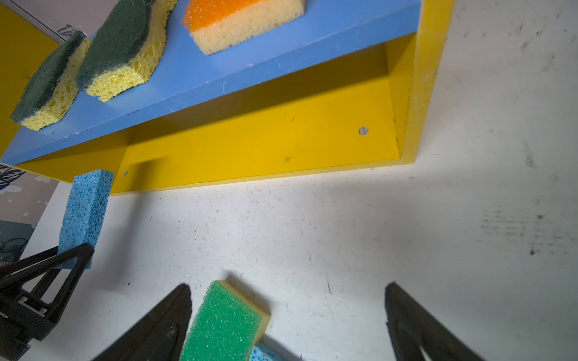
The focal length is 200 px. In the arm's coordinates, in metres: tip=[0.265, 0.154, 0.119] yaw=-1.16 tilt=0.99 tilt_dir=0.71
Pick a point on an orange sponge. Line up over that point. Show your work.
Orange sponge: at (221, 23)
Spot straight below the gripper: (334, 286)
Offset right in the picture ≈ -0.017 m
Offset up in the picture ≈ 0.125 m
Picture right, in the arm's axes = (cos(yaw), sin(yaw)) = (cos(-1.16), sin(-1.16)) = (0.399, -0.917)
Picture up, in the arm's axes = (-sin(yaw), cos(yaw)) = (0.917, 0.399)
Move = offset right · picture right + offset up · picture up = -0.017 · (0.399, -0.917) + 0.125 · (0.917, 0.399) = (0.108, 0.065) m
New position = tip + move = (0.265, 0.154) + (0.108, 0.065) = (0.373, 0.219) m
Length of the move = √(0.108² + 0.065²) = 0.126 m
Already lined up (within 0.02 m)? 0.126 ≥ 0.02, so no
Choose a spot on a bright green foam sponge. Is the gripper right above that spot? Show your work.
Bright green foam sponge: at (229, 322)
Spot straight below the gripper: (334, 286)
Offset right in the picture ≈ -0.100 m
Offset up in the picture ≈ -0.029 m
Picture right, in the arm's axes = (cos(yaw), sin(yaw)) = (cos(-1.16), sin(-1.16)) = (0.399, -0.917)
Picture up, in the arm's axes = (-sin(yaw), cos(yaw)) = (0.917, 0.399)
Move = offset right · picture right + offset up · picture up = -0.100 · (0.399, -0.917) + (-0.029) · (0.917, 0.399) = (-0.066, 0.080) m
New position = tip + move = (0.265, 0.154) + (-0.066, 0.080) = (0.199, 0.234) m
Length of the move = √((-0.066)² + 0.080²) = 0.104 m
Lined up (within 0.02 m)? 0.104 ≥ 0.02, so no
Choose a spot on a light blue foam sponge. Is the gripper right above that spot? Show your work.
Light blue foam sponge: at (83, 220)
Spot straight below the gripper: (334, 286)
Offset right in the picture ≈ -0.304 m
Offset up in the picture ≈ 0.073 m
Picture right, in the arm's axes = (cos(yaw), sin(yaw)) = (cos(-1.16), sin(-1.16)) = (0.399, -0.917)
Picture up, in the arm's axes = (-sin(yaw), cos(yaw)) = (0.917, 0.399)
Move = offset right · picture right + offset up · picture up = -0.304 · (0.399, -0.917) + 0.073 · (0.917, 0.399) = (-0.054, 0.308) m
New position = tip + move = (0.265, 0.154) + (-0.054, 0.308) = (0.211, 0.462) m
Length of the move = √((-0.054)² + 0.308²) = 0.313 m
Lined up (within 0.02 m)? 0.313 ≥ 0.02, so no
